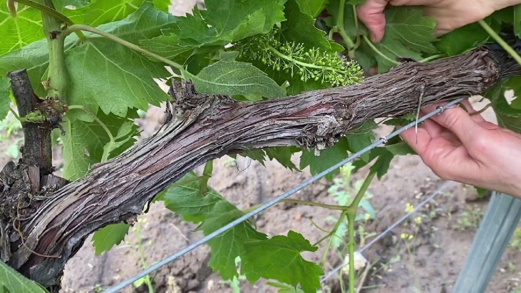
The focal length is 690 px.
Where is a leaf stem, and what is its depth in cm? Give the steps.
Pixel: (123, 43)
Edges: (72, 25), (185, 70)
Apparent size = √((185 − 72)² + (70 − 25)²) = 122 px
True size ≈ 10.8 cm
Depth = focal length × true size / apparent size = 690 × 10.8 / 122 = 61.1 cm
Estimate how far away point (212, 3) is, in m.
0.626
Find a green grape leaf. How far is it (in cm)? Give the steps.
Pixel: (118, 65)
Edges: (83, 104), (166, 13)
Apparent size = √((166 − 83)² + (104 − 13)²) = 123 px
True size ≈ 11.7 cm
Depth = focal length × true size / apparent size = 690 × 11.7 / 123 = 65.6 cm
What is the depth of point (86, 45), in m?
0.651
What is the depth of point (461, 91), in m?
0.758
